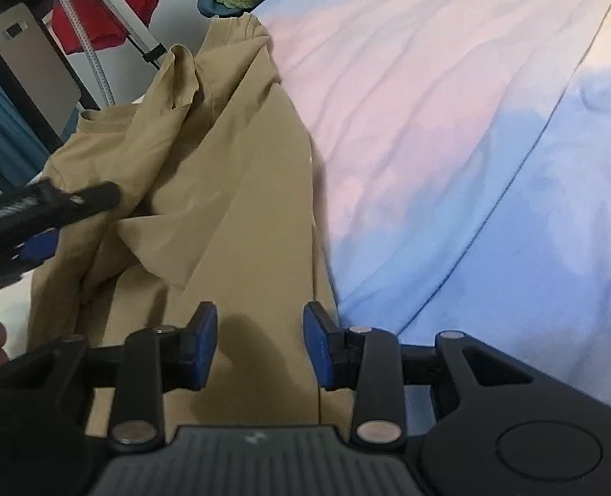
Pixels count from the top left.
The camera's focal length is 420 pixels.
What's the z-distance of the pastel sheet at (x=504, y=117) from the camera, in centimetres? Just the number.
19.2
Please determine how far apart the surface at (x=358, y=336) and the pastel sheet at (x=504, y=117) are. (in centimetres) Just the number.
15.5
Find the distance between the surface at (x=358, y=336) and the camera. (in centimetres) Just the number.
10.2
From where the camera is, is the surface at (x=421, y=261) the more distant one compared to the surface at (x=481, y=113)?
No
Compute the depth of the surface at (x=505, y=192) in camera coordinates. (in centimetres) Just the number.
17.1
